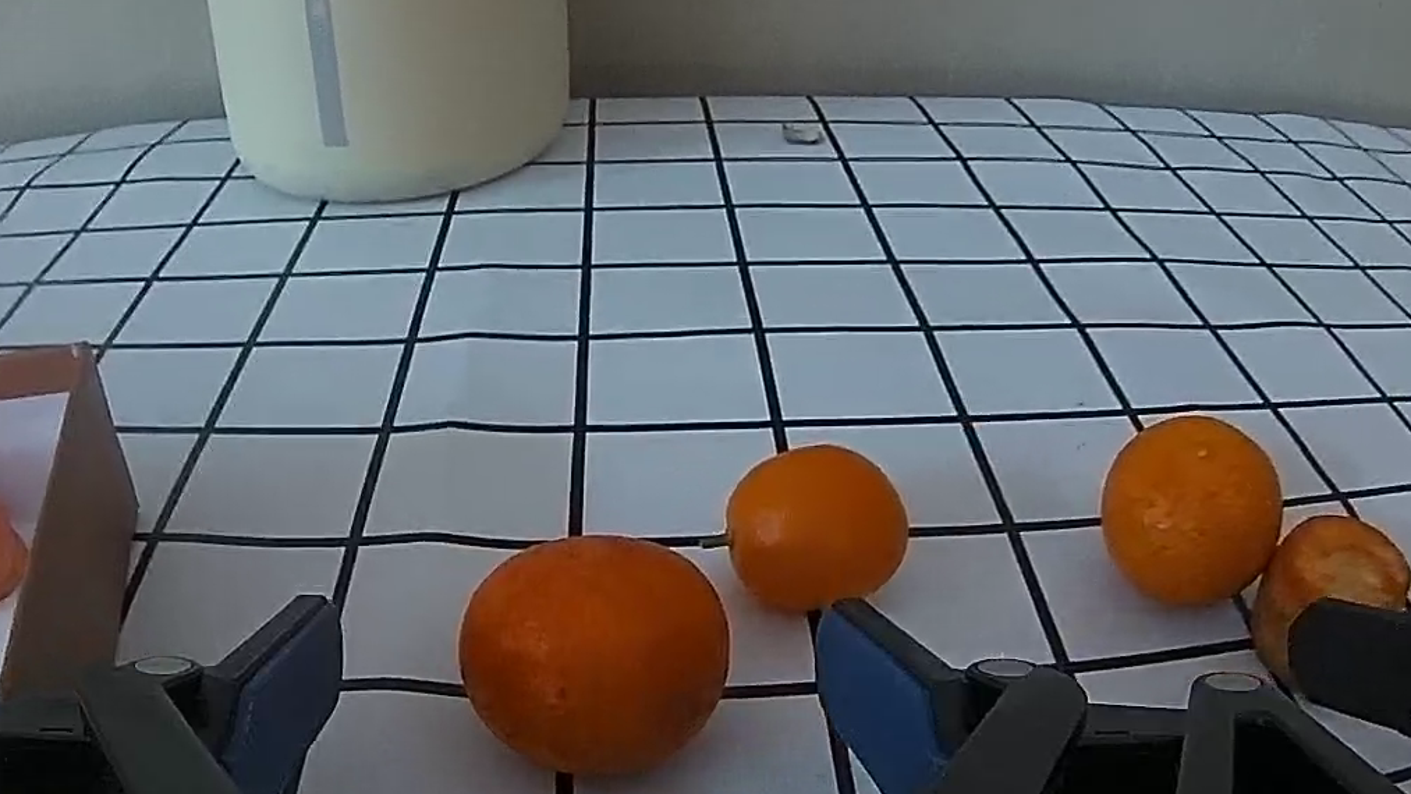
### What's the largest orange near [592, 645]'s width? (in meters) Answer in JSON.
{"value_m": 0.043}

### Find the distance between the mandarin near [1188, 507] and the camera. (in meters) Answer in JSON.
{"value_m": 0.176}

### Give the depth of the largest orange near [592, 645] relative to the camera. (in meters) Answer in JSON.
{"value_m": 0.151}

### Can you measure the largest orange near [592, 645] to the mandarin near [1188, 507]? (in meters) Answer in JSON.
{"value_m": 0.119}

